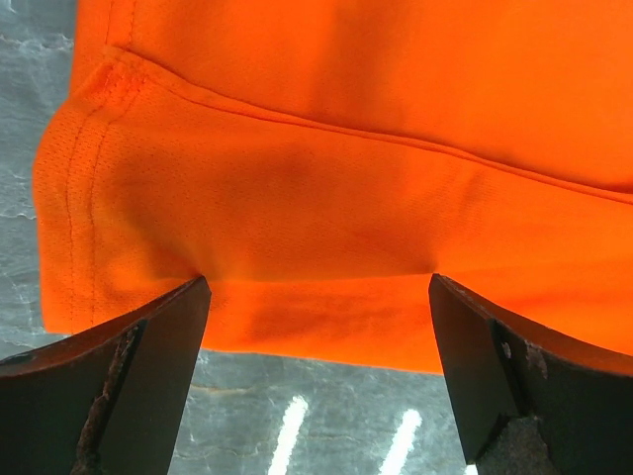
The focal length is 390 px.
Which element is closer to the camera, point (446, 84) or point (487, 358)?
point (487, 358)

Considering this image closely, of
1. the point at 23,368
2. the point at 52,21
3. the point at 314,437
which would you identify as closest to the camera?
the point at 23,368

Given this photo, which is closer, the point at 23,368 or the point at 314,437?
the point at 23,368

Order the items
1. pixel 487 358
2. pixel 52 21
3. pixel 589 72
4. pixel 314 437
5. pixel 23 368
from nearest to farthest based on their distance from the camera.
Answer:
pixel 23 368 < pixel 487 358 < pixel 52 21 < pixel 589 72 < pixel 314 437

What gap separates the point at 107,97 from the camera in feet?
0.425

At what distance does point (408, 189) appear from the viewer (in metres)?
0.150

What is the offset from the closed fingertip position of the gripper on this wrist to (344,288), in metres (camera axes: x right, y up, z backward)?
(0.011, -0.003, -0.018)

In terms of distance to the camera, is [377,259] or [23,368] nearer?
[23,368]

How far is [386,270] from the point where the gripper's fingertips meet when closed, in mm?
32

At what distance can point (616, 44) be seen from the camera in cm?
15.0

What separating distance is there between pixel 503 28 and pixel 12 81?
174 mm

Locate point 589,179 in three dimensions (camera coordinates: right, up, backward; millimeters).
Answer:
(116, 26, -166)

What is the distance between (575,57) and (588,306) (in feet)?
0.361

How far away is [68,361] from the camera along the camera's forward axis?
0.072 metres

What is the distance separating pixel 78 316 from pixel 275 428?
108 mm

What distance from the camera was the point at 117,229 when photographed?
0.138m

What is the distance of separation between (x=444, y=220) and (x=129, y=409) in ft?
0.404

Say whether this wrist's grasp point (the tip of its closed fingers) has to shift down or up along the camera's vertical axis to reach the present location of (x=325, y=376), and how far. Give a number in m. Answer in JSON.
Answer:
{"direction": "down", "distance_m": 0.049}

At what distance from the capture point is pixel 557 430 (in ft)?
0.227

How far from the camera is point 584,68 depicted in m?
0.150

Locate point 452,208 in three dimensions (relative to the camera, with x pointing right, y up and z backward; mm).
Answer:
(52, 12, -153)

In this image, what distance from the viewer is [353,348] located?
17.4 cm

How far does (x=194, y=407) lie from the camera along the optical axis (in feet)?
0.604

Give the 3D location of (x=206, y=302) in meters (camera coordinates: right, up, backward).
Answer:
(-0.044, -0.024, -0.147)

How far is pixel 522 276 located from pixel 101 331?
0.162 m

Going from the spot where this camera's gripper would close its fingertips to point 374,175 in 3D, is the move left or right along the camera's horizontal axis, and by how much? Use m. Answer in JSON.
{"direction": "right", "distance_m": 0.022}

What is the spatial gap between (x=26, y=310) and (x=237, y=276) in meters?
0.089
